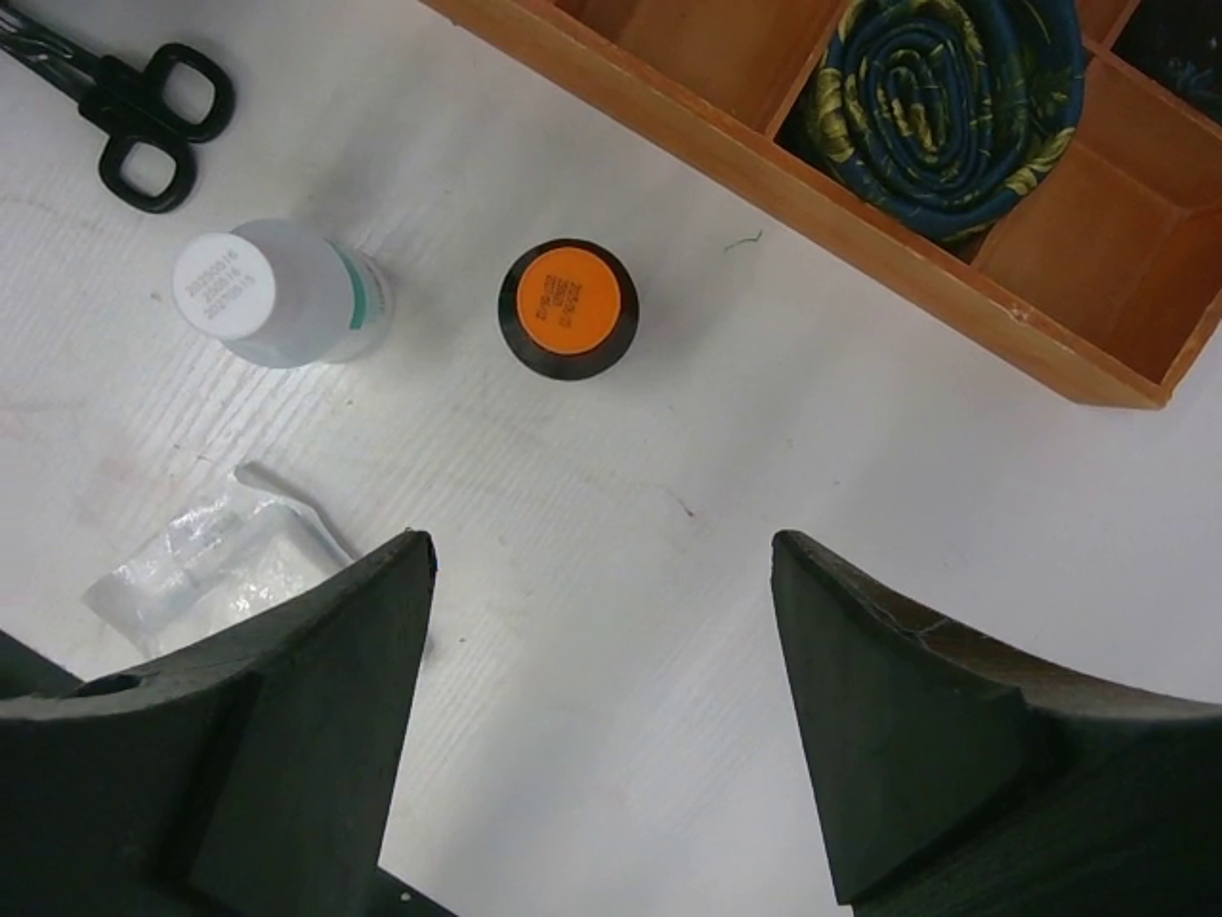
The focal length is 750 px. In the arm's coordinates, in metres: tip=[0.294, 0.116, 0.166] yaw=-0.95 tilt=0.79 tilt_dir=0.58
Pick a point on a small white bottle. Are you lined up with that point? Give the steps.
Small white bottle: pixel (287, 297)
Where the gripper would land if lowered vertically: (585, 464)
Gap right in the image ≈ -0.083 m
Gap up in the image ≈ 0.056 m
Image right, in the arm's axes = (cos(yaw), sin(yaw)) = (cos(-0.95), sin(-0.95)) = (0.582, -0.813)
Image up, in the arm's axes = (-sin(yaw), cos(yaw)) = (0.813, 0.582)
Move = gap right × image right + gap up × image up = -0.083 × (0.582, -0.813) + 0.056 × (0.813, 0.582) = (-0.003, 0.100) m
New position = tip + move = (0.294, 0.116) + (-0.003, 0.100) = (0.291, 0.216) m
Length of the move = √((-0.003)² + 0.100²) = 0.100 m
Lined up (within 0.02 m)? 0.100 ≥ 0.02, so no
